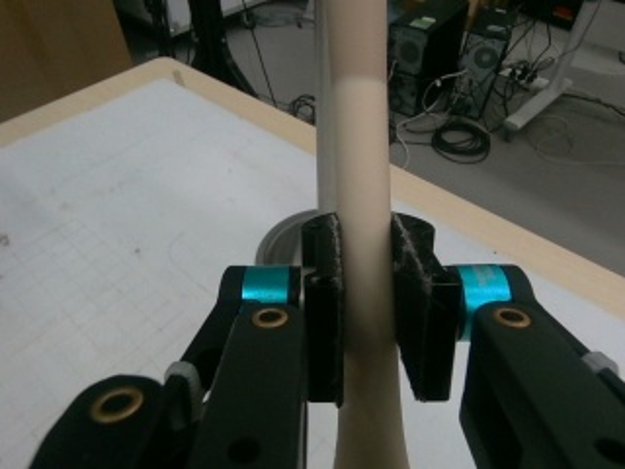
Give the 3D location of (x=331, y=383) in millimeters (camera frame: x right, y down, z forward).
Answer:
(4, 29, 82)

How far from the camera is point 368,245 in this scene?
101 millimetres

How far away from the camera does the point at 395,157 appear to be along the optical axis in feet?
5.173

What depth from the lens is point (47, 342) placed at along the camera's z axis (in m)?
0.382

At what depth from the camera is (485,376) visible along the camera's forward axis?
66 millimetres

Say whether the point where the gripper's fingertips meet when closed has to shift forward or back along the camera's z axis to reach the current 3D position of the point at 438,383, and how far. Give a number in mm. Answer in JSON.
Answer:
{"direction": "back", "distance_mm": 31}

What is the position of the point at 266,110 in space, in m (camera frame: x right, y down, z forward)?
(-0.069, -0.189, 0.647)

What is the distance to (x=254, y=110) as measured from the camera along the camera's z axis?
64.3 centimetres

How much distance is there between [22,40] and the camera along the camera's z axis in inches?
62.57

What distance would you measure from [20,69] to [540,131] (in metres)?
2.043

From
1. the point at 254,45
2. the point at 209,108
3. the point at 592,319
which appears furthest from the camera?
the point at 254,45

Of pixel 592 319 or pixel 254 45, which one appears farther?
pixel 254 45

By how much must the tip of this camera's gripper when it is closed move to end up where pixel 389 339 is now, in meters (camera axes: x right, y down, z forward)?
(0.007, 0.018, -0.012)

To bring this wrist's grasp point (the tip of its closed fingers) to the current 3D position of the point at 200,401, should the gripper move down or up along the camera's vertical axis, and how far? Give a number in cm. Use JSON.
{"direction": "down", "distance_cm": 2.0}

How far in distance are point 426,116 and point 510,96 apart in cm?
41.9

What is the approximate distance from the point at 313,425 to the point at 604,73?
2353 millimetres

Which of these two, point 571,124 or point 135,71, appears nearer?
point 135,71

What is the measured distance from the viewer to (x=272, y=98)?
6.166 feet

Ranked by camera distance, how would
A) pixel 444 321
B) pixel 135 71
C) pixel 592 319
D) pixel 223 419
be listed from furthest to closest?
pixel 135 71 > pixel 592 319 > pixel 444 321 > pixel 223 419

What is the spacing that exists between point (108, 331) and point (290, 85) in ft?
5.800

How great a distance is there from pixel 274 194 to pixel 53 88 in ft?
5.559

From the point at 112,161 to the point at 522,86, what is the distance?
74.00 inches

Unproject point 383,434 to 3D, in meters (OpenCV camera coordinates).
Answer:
(0.017, 0.047, 0.100)

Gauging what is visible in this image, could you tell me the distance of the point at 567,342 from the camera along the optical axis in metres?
0.062

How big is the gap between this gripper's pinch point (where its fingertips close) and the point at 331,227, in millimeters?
15

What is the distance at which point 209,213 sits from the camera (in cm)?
49.0

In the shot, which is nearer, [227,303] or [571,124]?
[227,303]
